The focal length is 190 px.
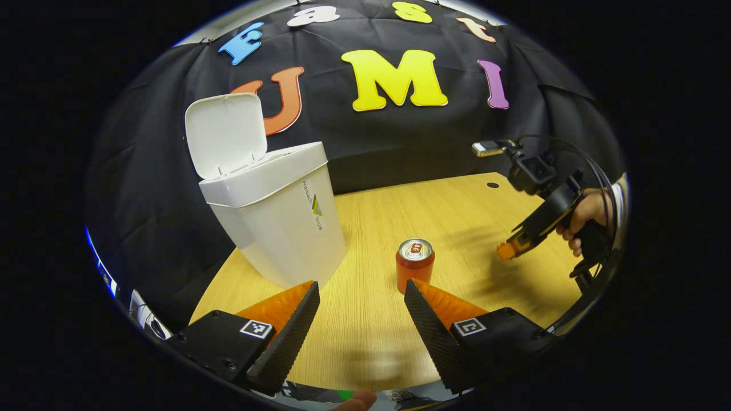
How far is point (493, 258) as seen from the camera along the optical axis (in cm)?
31.3

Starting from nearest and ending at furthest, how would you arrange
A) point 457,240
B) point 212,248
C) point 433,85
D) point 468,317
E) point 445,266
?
1. point 468,317
2. point 445,266
3. point 457,240
4. point 433,85
5. point 212,248

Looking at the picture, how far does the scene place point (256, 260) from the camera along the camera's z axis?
0.301m

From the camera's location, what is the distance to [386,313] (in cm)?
26.9

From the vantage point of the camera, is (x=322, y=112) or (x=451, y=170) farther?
(x=451, y=170)

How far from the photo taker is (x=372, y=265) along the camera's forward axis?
15.06 inches

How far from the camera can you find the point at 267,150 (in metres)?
0.540

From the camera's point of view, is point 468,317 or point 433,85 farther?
point 433,85

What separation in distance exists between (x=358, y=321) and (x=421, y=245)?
18.6 centimetres

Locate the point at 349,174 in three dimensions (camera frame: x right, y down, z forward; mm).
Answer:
(-53, -137, 637)

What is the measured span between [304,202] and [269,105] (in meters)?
0.487

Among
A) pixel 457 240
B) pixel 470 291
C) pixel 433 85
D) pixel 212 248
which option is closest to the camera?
pixel 470 291

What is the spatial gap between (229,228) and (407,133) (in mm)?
584

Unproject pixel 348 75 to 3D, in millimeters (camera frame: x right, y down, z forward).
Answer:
(-51, -488, 437)

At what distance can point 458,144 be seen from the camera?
22.95 inches

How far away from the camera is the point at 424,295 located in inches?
4.39

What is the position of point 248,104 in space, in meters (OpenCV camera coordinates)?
(-0.263, -0.272, 0.287)

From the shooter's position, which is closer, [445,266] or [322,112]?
[445,266]

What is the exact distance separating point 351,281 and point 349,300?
0.172ft

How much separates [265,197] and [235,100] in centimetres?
29.6

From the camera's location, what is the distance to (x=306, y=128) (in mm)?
522

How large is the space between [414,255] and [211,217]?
2.747 feet

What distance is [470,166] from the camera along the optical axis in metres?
0.643
